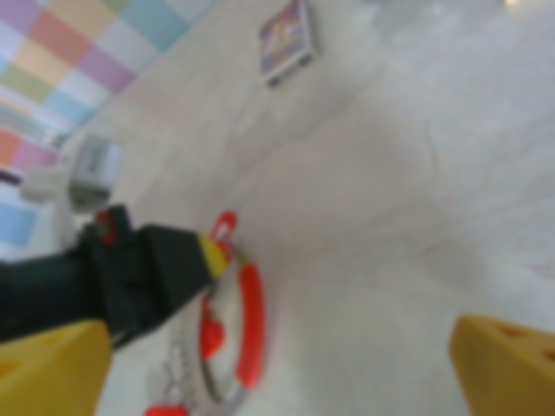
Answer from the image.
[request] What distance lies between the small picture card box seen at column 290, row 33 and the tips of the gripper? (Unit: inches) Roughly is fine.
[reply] 12
